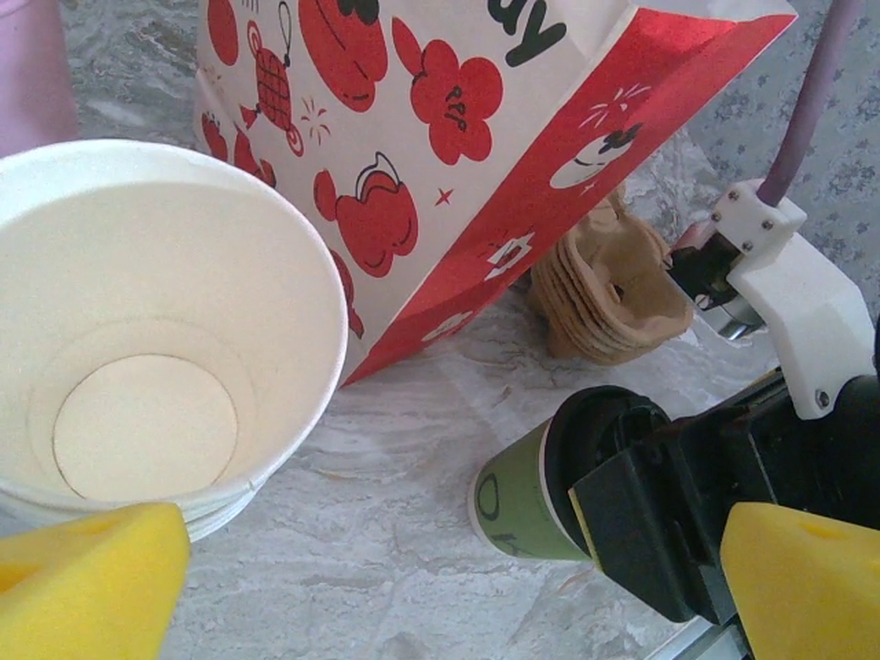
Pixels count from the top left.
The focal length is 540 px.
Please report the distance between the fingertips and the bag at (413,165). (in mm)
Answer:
149
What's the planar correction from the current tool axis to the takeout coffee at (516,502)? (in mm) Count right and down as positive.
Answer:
[34, 133]
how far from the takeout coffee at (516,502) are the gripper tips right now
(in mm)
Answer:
203
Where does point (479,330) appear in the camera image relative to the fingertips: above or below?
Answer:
above
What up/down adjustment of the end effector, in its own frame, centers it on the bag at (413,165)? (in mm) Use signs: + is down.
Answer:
-40
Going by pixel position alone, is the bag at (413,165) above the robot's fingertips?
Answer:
yes
